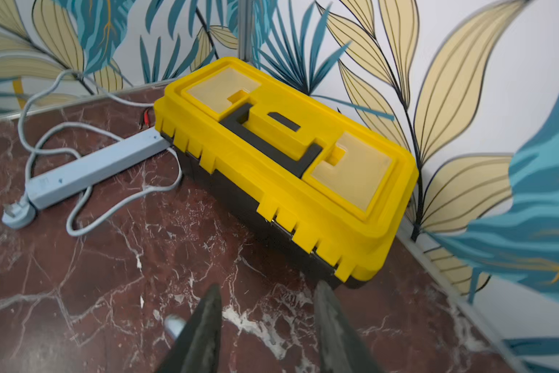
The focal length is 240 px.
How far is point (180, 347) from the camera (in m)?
0.07
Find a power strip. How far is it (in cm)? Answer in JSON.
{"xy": [61, 182], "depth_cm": 40.5}
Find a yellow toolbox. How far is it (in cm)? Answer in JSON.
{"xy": [310, 178], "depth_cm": 27.6}
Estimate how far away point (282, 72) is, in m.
0.67
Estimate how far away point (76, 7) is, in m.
0.53
